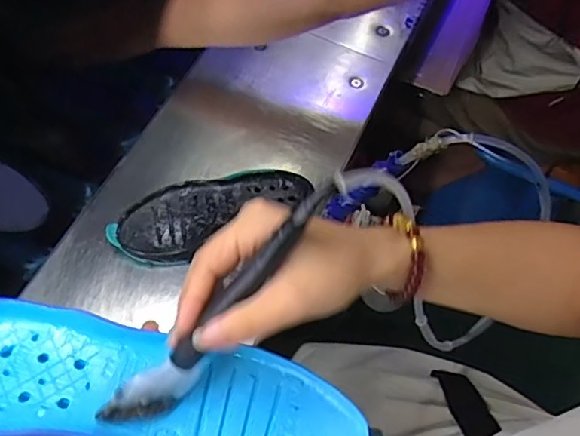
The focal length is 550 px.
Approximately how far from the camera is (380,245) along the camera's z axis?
1.008 ft

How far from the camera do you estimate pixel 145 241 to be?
0.57 m

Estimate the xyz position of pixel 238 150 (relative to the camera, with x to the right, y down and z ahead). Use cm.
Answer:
(-6.2, -8.2, 66.9)

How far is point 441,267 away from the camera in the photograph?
1.053 ft

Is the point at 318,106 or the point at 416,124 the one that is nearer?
the point at 318,106

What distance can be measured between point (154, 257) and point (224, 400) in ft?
0.87

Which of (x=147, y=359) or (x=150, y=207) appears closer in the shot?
(x=147, y=359)

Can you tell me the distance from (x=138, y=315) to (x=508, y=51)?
0.64 meters

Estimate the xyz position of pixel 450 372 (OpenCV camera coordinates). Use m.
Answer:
(0.163, 0.156, 0.556)

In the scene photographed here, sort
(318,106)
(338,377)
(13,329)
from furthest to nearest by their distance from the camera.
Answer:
1. (318,106)
2. (338,377)
3. (13,329)

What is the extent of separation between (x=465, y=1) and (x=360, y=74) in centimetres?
21.5

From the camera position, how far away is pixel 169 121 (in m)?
0.70

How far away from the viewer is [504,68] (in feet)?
2.68

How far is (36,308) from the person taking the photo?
0.33m

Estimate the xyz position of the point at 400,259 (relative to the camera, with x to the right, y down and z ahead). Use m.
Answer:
(0.062, 0.023, 0.307)

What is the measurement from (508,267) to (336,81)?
44.5 centimetres

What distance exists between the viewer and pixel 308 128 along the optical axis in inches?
26.84

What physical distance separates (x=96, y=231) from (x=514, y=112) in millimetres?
632

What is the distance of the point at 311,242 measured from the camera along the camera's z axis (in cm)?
28.9

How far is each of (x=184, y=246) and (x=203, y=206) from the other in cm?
5.1

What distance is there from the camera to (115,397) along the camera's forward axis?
294mm

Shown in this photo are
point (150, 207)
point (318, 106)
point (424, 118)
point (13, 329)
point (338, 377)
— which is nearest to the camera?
point (13, 329)
